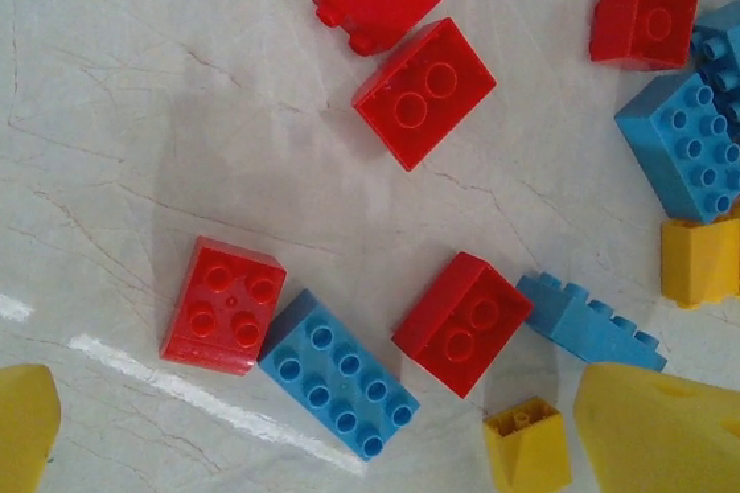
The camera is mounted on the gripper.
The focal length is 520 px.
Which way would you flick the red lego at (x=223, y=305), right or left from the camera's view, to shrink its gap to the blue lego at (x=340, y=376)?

right

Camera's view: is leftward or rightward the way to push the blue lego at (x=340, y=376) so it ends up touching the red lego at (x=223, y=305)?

leftward

